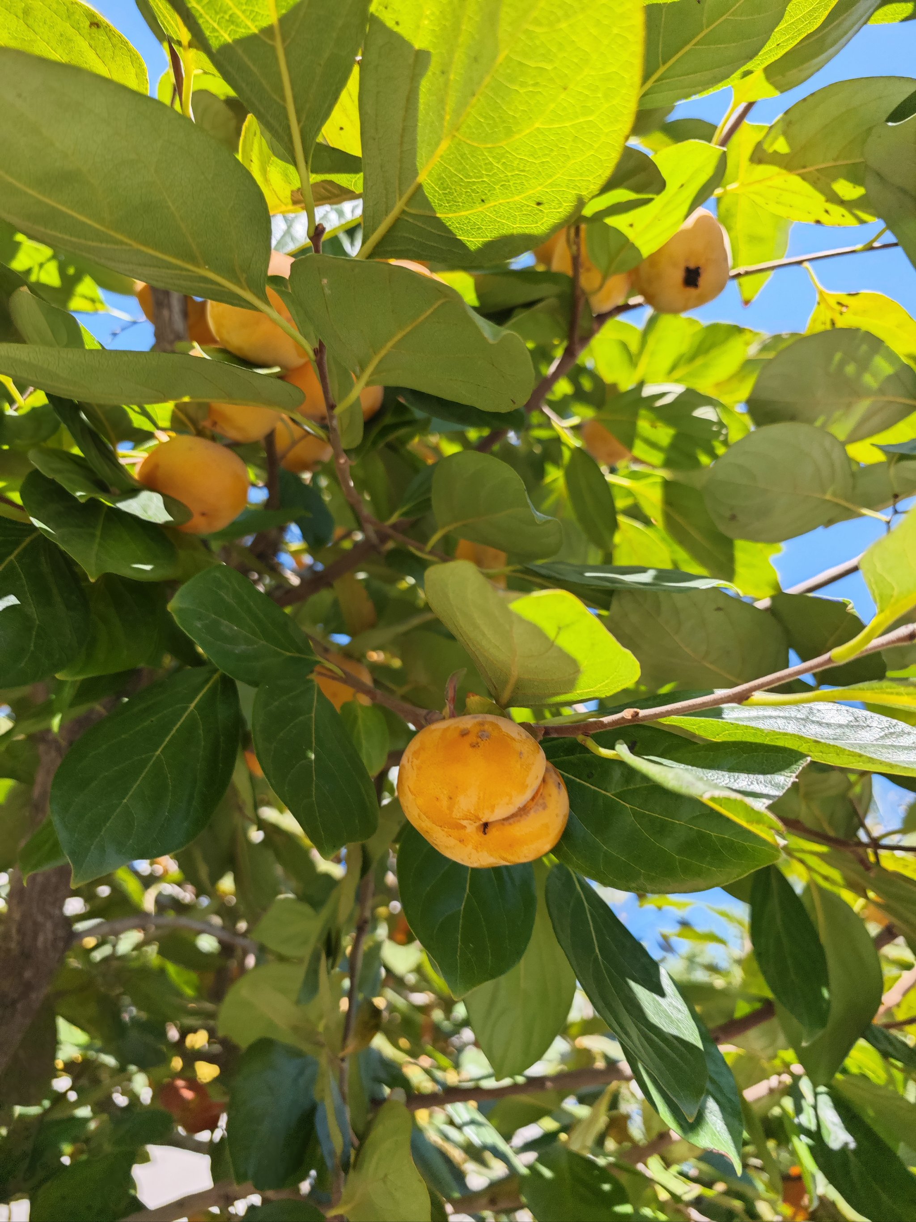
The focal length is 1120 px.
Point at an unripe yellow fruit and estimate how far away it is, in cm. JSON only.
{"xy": [482, 791], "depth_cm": 37.5}
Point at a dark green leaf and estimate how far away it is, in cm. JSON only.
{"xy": [628, 990], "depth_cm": 45.4}
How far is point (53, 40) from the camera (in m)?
0.407
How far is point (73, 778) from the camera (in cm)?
46.0
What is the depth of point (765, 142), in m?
0.589
